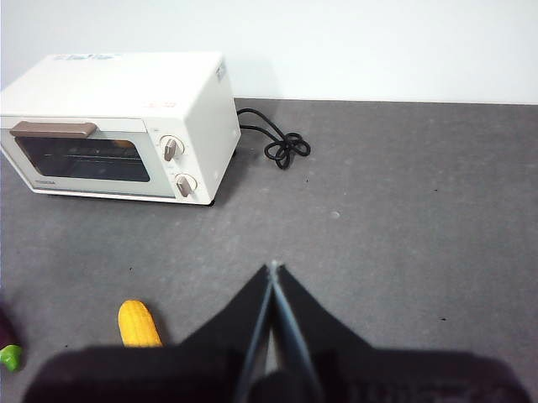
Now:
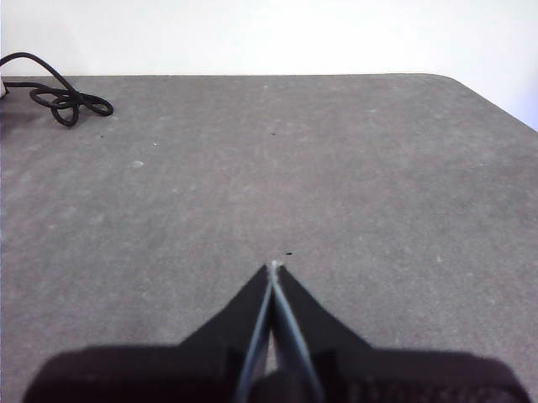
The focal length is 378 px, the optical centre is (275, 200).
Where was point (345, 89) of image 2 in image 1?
[509, 128]
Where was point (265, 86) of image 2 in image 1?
[431, 121]
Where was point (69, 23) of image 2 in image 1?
[274, 61]
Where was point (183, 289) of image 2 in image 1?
[376, 332]
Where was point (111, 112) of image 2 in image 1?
[309, 152]
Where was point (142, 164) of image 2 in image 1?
[338, 215]
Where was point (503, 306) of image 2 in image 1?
out of view
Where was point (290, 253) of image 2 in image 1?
[444, 318]
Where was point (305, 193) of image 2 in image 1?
[459, 263]
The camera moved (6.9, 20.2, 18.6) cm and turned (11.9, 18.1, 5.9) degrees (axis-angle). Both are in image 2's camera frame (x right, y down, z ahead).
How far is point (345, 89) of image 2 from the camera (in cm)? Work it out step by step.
In image 1: (509, 128)
Lens distortion: small
Corrected for the turn = (509, 128) rotated by (-11.9, -18.1, -5.9) degrees = (360, 197)
Shift in y = 197 − 89 = 108 px
Pixels from centre = 197 − 200 = -3 px
Depth = (focal length × move down − pixels from centre × move ahead) / shift = (378 × 20.2 − (-3) × 18.6) / 108 = (7635.6 − (-55.8)) / 108 = 7691.4 / 108 = 71.2 cm
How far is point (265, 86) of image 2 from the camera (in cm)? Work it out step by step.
In image 1: (431, 121)
Lens distortion: small
Corrected for the turn = (431, 121) rotated by (-11.9, -18.1, -5.9) degrees = (297, 196)
Shift in y = 196 − 86 = 110 px
Pixels from centre = 196 − 200 = -4 px
Depth = (focal length × move down − pixels from centre × move ahead) / shift = (378 × 20.2 − (-4) × 18.6) / 110 = (7635.6 − (-74.4)) / 110 = 7710 / 110 = 70.1 cm
